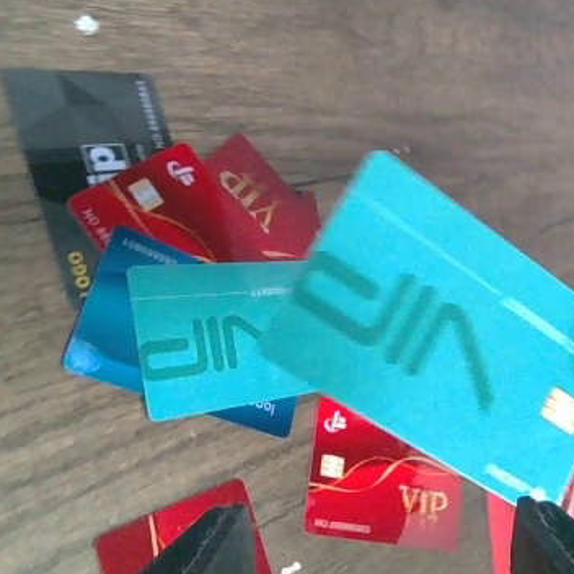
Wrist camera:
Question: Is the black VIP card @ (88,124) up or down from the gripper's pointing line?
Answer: up

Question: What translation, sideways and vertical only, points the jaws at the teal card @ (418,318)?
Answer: right 0.8cm and up 0.8cm

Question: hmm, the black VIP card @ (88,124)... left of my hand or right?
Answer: left

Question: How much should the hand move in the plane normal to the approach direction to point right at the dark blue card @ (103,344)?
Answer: left 9.1cm and down 2.7cm

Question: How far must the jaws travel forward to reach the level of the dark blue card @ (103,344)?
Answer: 11.2cm

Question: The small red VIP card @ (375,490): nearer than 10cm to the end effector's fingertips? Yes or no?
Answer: no

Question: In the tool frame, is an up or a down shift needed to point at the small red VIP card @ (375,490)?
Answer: down

